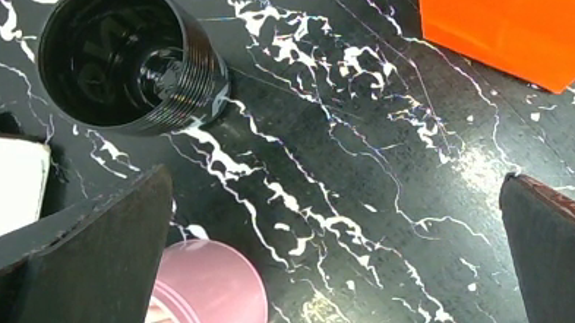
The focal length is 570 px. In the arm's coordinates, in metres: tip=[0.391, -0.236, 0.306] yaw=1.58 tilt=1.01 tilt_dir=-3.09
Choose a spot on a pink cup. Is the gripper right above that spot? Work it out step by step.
Pink cup: at (208, 285)
Spot straight below the gripper: (369, 192)
Error right in the picture ≈ -0.097 m
Error up in the picture ≈ -0.059 m
Picture right, in the arm's axes = (cos(yaw), sin(yaw)) = (cos(1.58), sin(1.58)) = (-0.009, 1.000)
Picture up, in the arm's axes = (-sin(yaw), cos(yaw)) = (-1.000, -0.009)
Move = error right · picture right + error up · picture up = -0.097 · (-0.009, 1.000) + (-0.059) · (-1.000, -0.009) = (0.060, -0.096) m
New position = tip + move = (0.391, -0.236) + (0.060, -0.096) = (0.451, -0.332) m
Distance to move = √(0.060² + (-0.096)²) = 0.113 m
Lined up (within 0.02 m)? 0.113 ≥ 0.02, so no
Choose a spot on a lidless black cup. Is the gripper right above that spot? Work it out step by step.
Lidless black cup: at (128, 63)
Spot straight below the gripper: (369, 192)
Error right in the picture ≈ -0.168 m
Error up in the picture ≈ 0.087 m
Picture right, in the arm's axes = (cos(yaw), sin(yaw)) = (cos(1.58), sin(1.58)) = (-0.009, 1.000)
Picture up, in the arm's axes = (-sin(yaw), cos(yaw)) = (-1.000, -0.009)
Move = error right · picture right + error up · picture up = -0.168 · (-0.009, 1.000) + 0.087 · (-1.000, -0.009) = (-0.085, -0.169) m
New position = tip + move = (0.391, -0.236) + (-0.085, -0.169) = (0.306, -0.405) m
Distance to move = √((-0.085)² + (-0.169)²) = 0.189 m
Lined up (within 0.02 m)? 0.189 ≥ 0.02, so no
